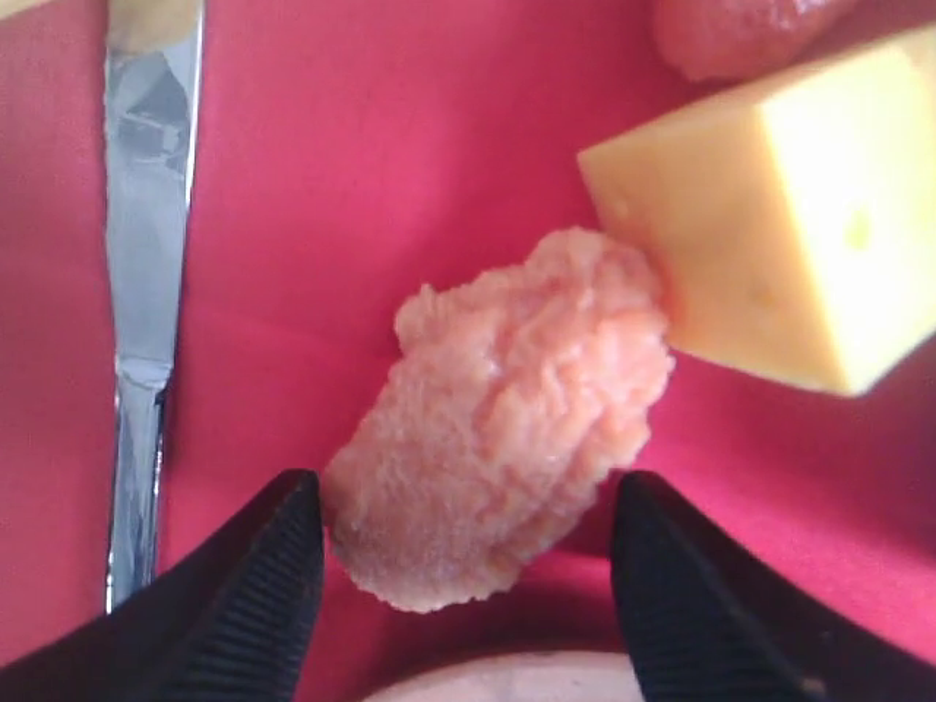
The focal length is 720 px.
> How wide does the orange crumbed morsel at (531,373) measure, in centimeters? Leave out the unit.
3.6
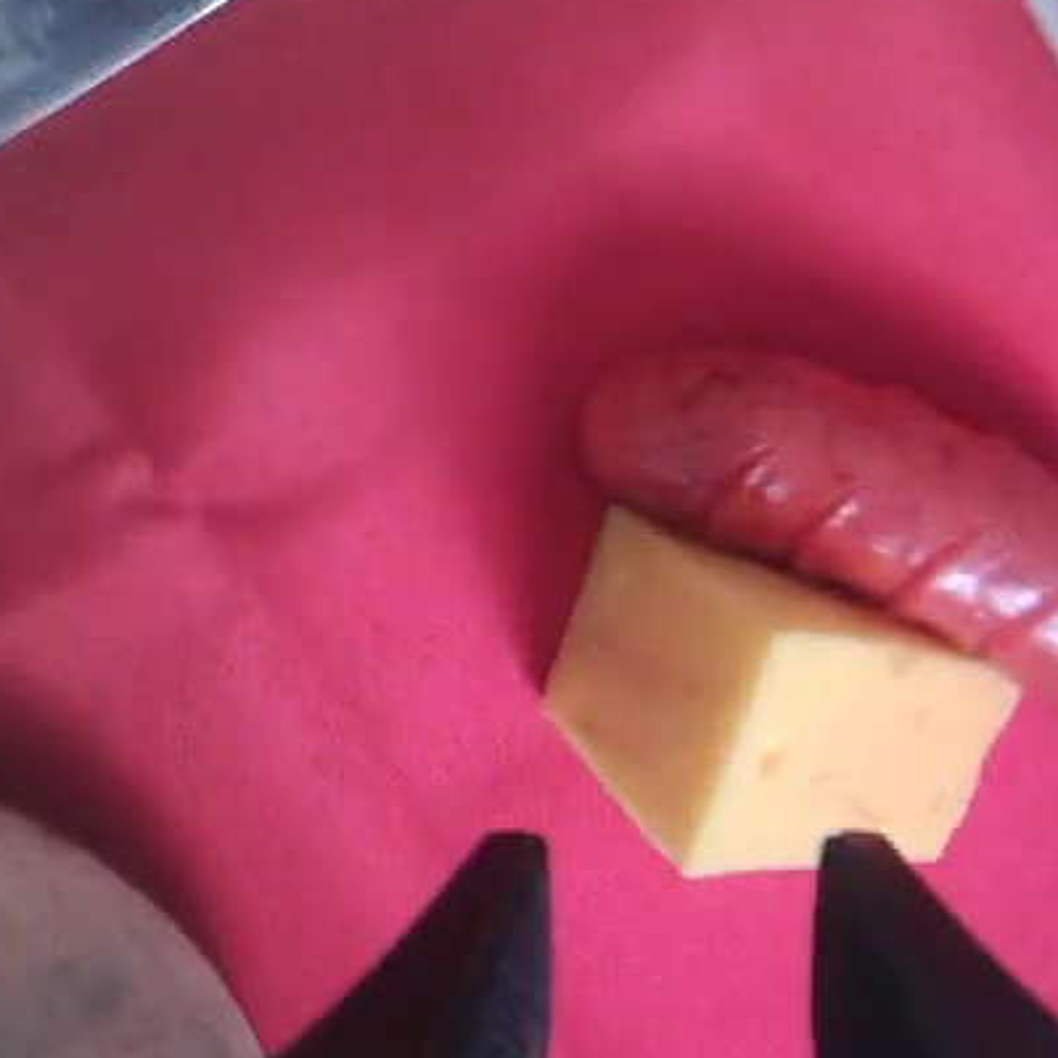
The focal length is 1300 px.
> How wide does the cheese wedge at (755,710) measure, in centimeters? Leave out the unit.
3.8
